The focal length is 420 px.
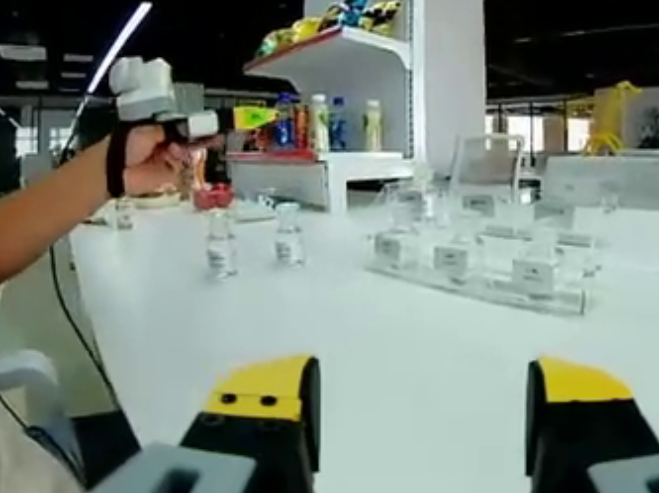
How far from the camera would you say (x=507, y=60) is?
465.1 cm

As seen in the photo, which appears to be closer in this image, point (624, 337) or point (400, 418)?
point (400, 418)

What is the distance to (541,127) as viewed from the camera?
4954 millimetres

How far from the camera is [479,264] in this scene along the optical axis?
47.0 centimetres

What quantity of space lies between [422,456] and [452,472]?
0.02 metres

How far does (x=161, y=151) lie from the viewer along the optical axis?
0.45 meters

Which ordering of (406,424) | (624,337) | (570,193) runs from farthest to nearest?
(570,193)
(624,337)
(406,424)

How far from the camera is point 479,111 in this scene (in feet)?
11.51

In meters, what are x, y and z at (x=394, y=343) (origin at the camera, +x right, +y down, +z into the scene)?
(0.056, 0.090, 0.375)

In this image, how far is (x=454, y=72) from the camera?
3.24m

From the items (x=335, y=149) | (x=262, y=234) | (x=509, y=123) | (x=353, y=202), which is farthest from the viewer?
(x=509, y=123)

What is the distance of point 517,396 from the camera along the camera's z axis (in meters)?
0.26

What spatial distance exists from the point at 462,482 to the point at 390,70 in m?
1.34

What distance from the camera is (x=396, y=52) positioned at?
4.018 feet

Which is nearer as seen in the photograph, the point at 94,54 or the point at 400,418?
the point at 400,418

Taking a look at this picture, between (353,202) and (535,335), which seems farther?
(353,202)

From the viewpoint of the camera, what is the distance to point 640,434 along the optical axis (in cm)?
6.2

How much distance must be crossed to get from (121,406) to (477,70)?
389.5cm

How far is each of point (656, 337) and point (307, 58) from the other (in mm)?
1356

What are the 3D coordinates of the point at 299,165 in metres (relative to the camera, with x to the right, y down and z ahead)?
(-0.093, -0.242, 1.254)

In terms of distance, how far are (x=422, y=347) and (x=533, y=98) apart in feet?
18.18

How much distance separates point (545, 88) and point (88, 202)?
18.878ft

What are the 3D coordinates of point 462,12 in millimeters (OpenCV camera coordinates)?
(1139, -2091, 3191)
